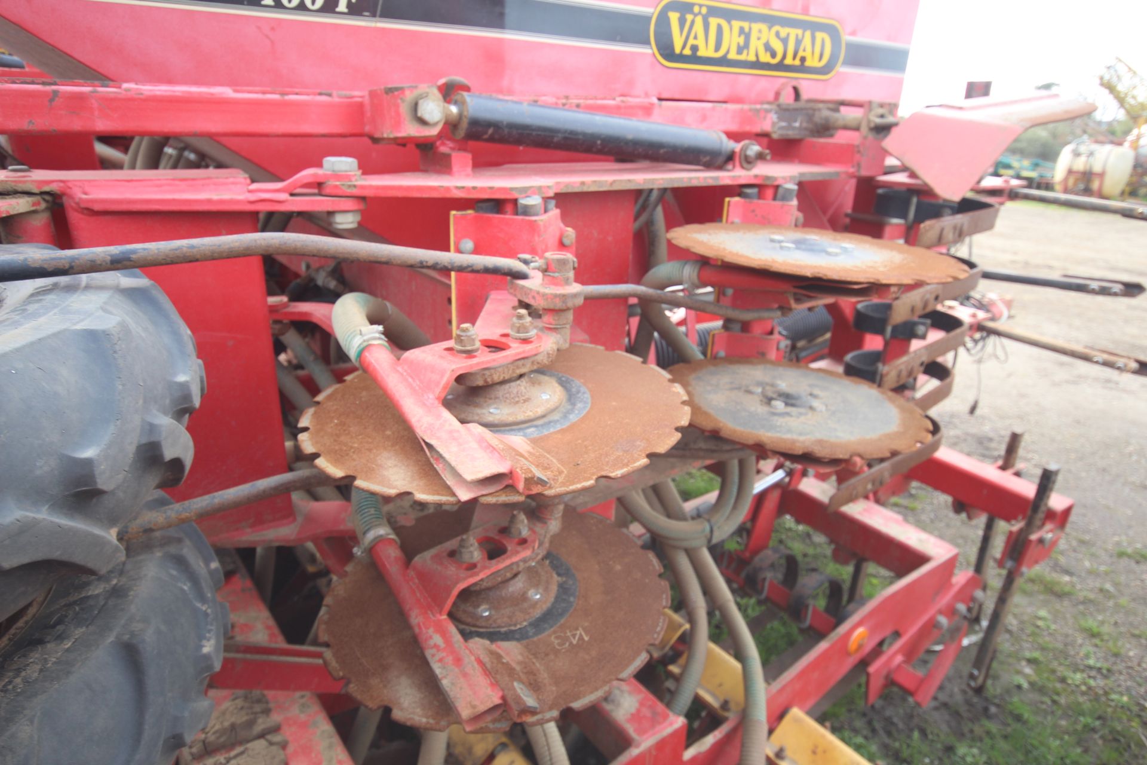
Operator: Depth of the smooth metal disc at pixel (573, 445) from the viewer? [m] Answer in a sentence.
Robot: It's roughly 0.86 meters from the lens.
Operator: Find the distance between the rusty steel bar at pixel (227, 500) and the camera. [m] Tell me briefly.
Robot: Roughly 0.89 meters from the viewpoint.
